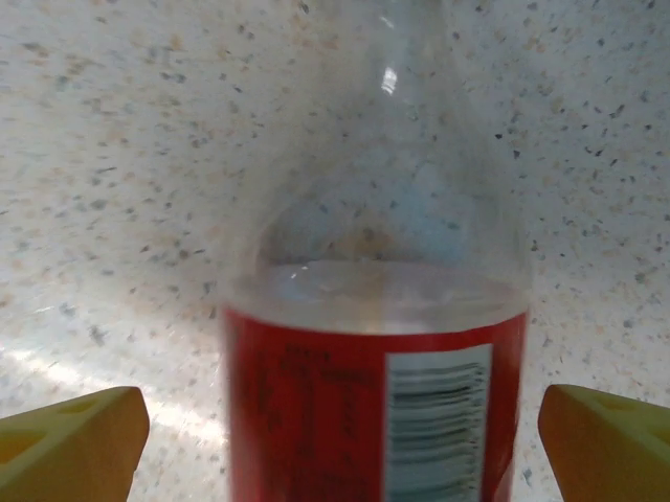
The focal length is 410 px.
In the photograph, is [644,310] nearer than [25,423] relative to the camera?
No

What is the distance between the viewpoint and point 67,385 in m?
0.13

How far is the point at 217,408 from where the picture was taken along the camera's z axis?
5.43 inches

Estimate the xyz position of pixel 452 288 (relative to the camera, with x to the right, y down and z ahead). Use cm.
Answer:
(3.9, 1.1, 13.7)

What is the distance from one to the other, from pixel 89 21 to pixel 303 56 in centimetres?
6.1

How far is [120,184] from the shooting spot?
123mm

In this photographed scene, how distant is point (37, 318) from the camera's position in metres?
0.13

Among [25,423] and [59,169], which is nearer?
[25,423]

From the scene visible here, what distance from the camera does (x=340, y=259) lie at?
0.13 meters

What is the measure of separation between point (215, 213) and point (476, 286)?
89 mm

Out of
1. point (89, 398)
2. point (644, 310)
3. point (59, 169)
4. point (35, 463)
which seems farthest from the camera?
point (644, 310)

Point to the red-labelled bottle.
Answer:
(377, 397)

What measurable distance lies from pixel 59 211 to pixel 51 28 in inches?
2.03

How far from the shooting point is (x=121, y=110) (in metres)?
0.12

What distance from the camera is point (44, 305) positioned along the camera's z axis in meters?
0.13

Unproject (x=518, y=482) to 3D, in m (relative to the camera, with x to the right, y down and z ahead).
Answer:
(0.069, 0.087, 0.154)

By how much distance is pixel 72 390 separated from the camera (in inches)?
5.20

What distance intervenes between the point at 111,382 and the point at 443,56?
0.15m
